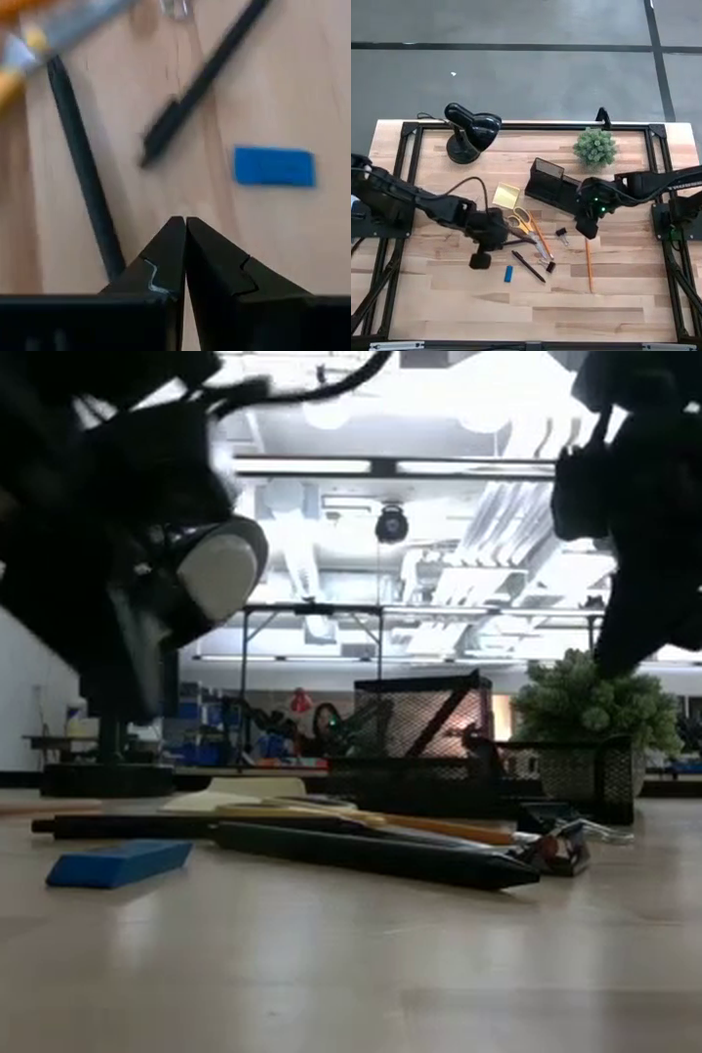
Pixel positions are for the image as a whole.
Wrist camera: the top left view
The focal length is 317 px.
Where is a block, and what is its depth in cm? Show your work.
Position in the image: (275, 167)
Edges: (273, 184), (275, 146)
Span in pixels = sqrt((275 - 273)^2 + (184 - 146)^2) = 38 px
Actual span ≈ 2.1 cm
Depth = focal length * actual span / span in pixels = 317 * 2.1 / 38 = 17.5 cm
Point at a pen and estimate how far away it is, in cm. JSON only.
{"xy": [82, 175], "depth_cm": 14.9}
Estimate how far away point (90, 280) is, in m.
0.145
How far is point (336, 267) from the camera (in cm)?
16.7
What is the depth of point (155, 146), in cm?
15.7
